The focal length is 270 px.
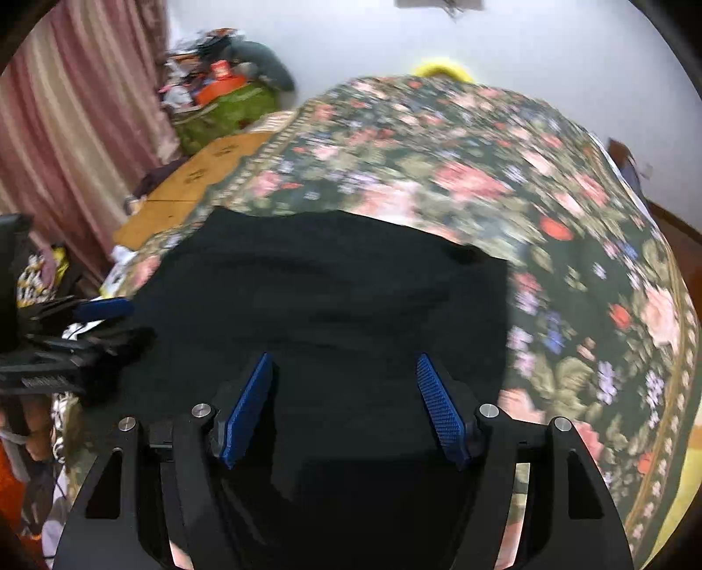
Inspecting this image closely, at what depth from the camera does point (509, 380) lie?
119 mm

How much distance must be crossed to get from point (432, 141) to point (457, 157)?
62mm

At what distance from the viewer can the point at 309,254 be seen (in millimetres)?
155

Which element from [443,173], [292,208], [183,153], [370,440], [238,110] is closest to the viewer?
[370,440]

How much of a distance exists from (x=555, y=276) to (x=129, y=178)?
1798mm

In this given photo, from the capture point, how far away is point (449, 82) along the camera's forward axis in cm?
48.3

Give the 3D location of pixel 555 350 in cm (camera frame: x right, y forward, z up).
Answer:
(12.9, 12.4, -3.6)

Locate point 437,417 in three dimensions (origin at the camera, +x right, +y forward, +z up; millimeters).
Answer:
(33, 83, -44)

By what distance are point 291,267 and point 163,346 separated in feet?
0.32

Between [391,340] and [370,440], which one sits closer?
[370,440]

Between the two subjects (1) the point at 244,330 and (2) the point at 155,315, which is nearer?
(1) the point at 244,330

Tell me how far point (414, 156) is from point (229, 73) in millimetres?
1489

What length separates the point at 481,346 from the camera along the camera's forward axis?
0.11 metres

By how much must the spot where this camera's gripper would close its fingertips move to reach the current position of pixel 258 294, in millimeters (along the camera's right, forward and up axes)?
(-49, 19, 35)

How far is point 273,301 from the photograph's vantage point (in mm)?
142

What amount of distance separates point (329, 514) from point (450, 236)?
0.558 ft

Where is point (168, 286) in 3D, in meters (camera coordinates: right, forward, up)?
(-0.135, 0.178, 0.004)

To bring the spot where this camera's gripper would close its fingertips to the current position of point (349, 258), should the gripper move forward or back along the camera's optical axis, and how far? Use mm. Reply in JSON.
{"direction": "forward", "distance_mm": 21}

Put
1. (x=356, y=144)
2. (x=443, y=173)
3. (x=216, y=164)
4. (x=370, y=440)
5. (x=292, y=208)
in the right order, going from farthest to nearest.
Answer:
(x=216, y=164)
(x=356, y=144)
(x=292, y=208)
(x=443, y=173)
(x=370, y=440)

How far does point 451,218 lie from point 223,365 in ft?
0.56

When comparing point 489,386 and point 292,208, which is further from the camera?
point 292,208

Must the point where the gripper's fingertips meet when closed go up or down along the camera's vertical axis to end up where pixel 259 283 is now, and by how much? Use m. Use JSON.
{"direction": "up", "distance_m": 0.041}

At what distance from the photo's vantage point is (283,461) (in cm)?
9.3

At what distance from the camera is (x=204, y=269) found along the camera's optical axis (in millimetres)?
174

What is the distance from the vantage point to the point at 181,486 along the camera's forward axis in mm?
41

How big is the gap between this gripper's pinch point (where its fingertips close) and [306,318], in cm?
3.0

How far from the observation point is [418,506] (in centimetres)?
7.5
